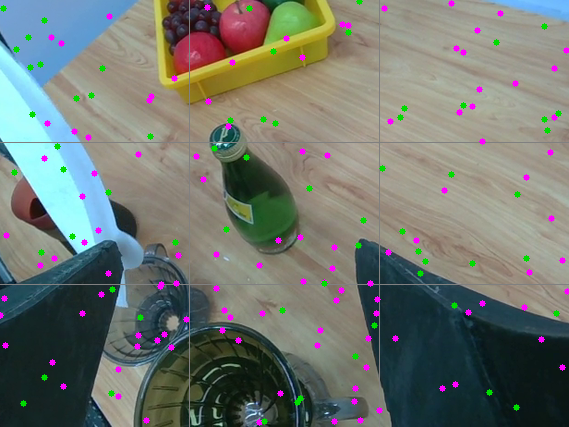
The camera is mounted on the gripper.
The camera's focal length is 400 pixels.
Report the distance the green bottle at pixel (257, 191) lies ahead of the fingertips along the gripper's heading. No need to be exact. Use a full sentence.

In the gripper's forward direction, the gap from the tips to the green bottle at pixel (257, 191) measures 15 centimeters.

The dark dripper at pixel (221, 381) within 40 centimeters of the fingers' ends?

yep

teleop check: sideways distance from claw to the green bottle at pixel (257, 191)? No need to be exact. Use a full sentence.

Compared with the fingertips, the green bottle at pixel (257, 191) sits off to the side by 2 centimeters to the right.

